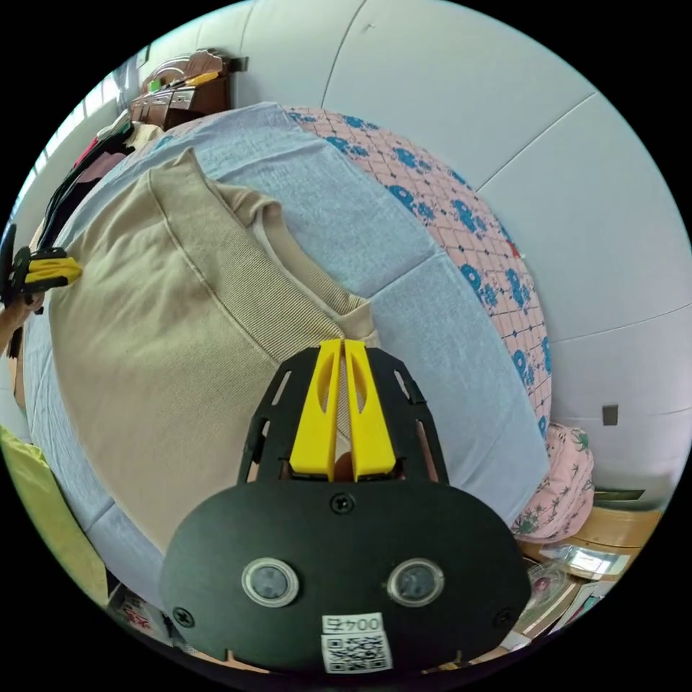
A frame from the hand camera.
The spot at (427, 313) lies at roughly 8.8 inches from the camera.
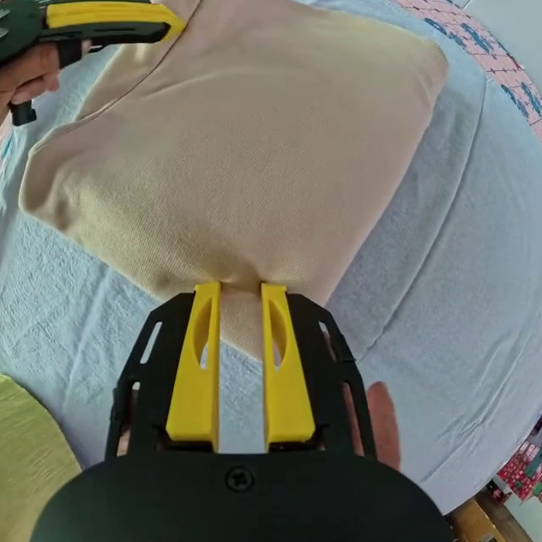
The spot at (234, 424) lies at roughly 8.3 inches from the camera.
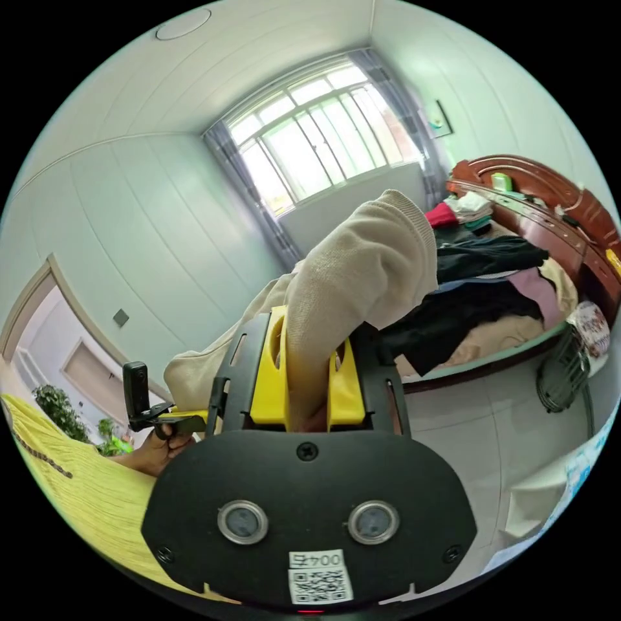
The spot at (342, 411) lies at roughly 2.5 inches from the camera.
